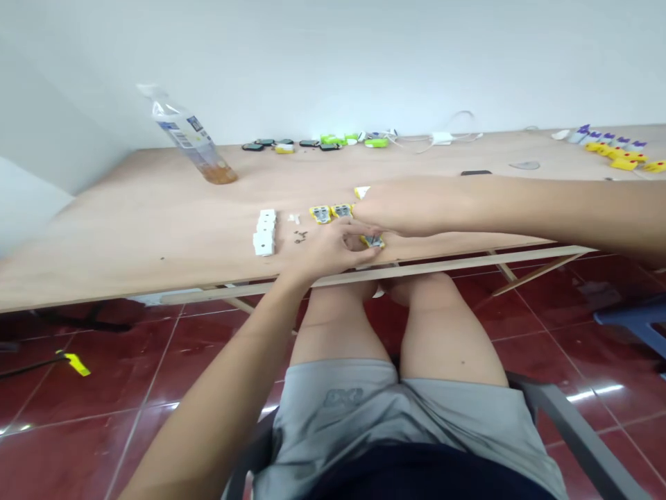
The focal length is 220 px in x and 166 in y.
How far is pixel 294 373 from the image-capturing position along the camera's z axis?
435 millimetres

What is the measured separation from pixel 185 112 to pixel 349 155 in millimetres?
340

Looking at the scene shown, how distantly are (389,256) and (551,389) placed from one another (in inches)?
15.51

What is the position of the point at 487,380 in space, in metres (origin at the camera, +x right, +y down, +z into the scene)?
(0.265, 0.300, 0.331)

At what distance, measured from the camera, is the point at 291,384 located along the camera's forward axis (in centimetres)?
41.6

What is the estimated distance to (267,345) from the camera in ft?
0.915

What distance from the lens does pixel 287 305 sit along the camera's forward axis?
0.928 feet

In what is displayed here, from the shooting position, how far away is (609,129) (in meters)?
0.487

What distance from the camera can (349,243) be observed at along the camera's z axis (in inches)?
13.92

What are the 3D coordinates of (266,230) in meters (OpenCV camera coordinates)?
(-0.109, -0.044, 0.407)

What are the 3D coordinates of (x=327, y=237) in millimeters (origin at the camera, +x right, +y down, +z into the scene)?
(-5, -22, 303)

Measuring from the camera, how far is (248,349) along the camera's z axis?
0.272 meters

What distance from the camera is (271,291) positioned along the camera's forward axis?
28.9 cm

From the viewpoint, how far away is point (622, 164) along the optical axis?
1.352ft
